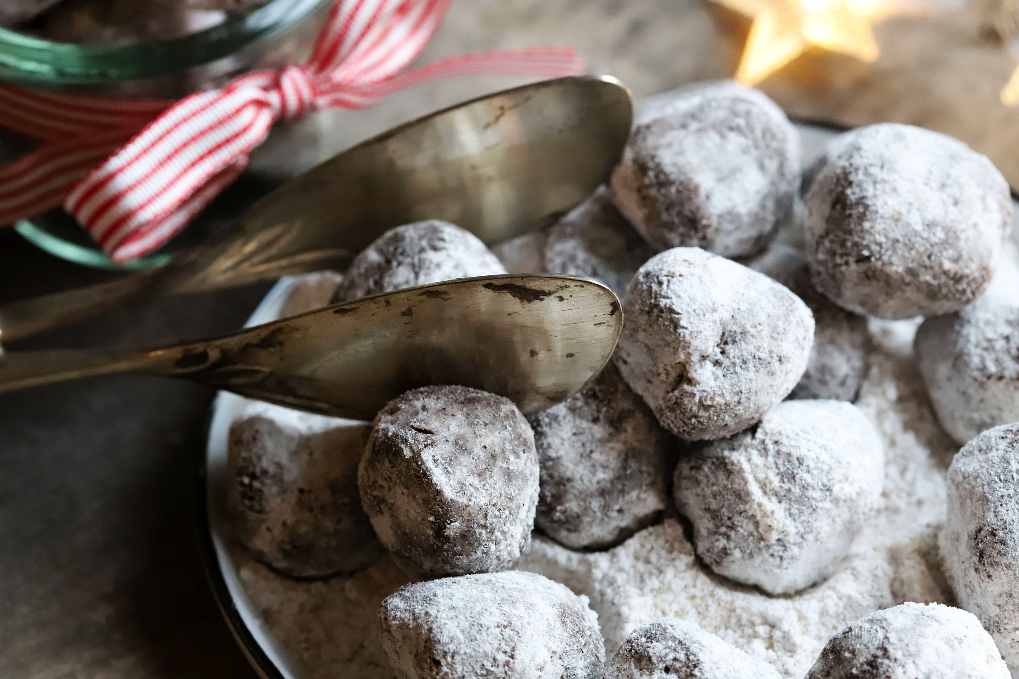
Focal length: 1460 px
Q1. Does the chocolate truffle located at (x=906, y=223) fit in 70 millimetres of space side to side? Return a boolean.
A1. true

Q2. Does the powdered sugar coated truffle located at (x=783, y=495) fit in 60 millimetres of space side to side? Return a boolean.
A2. true

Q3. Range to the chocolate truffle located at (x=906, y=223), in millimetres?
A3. 195

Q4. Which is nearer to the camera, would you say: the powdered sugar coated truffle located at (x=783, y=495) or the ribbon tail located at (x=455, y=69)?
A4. powdered sugar coated truffle

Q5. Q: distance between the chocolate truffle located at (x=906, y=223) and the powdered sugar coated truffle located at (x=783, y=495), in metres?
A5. 0.040

